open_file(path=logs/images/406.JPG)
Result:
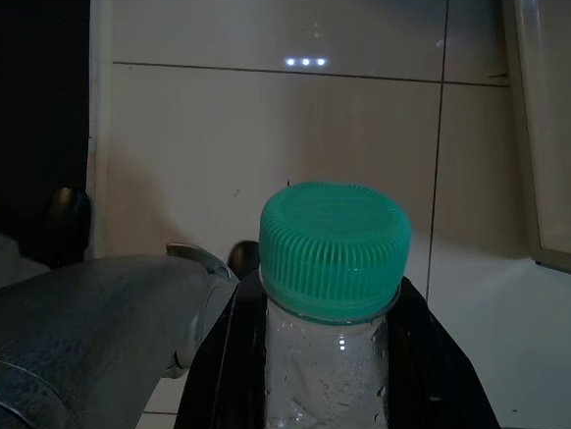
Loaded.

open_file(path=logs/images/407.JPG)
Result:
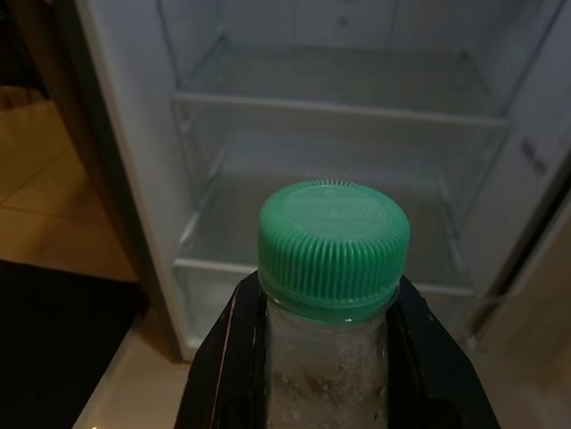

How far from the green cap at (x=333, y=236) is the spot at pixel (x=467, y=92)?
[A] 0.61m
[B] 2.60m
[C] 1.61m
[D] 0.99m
A
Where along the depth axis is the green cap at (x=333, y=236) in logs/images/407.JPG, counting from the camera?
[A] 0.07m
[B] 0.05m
A
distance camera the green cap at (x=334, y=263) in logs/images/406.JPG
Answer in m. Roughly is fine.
0.07m.
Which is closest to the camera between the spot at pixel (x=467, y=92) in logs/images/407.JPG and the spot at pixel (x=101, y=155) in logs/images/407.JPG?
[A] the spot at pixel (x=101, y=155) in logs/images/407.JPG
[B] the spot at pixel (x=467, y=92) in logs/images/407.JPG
A
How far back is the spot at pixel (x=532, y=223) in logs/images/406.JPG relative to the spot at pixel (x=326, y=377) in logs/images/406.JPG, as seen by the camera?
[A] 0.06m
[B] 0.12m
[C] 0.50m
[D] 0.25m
C
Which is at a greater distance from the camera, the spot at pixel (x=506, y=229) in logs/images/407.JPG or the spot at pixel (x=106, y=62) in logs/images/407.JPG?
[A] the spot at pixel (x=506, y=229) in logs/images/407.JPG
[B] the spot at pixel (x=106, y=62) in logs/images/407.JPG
A
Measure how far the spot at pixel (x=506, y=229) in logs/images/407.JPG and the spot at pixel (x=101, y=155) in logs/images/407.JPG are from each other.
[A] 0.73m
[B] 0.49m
B
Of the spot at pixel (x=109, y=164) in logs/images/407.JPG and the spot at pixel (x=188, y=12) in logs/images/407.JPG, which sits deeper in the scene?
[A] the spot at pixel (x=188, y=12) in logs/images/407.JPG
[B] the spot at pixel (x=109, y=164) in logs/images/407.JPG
A
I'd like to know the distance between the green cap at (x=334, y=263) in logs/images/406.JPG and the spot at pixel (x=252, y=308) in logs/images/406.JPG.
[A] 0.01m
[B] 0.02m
B
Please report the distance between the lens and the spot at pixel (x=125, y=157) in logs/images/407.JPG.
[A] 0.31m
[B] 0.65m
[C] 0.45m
C
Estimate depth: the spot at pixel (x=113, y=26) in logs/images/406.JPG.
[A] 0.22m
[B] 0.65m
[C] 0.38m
B
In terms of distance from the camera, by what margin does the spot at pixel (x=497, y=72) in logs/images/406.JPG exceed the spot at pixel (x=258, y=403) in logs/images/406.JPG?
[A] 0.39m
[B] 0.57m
B
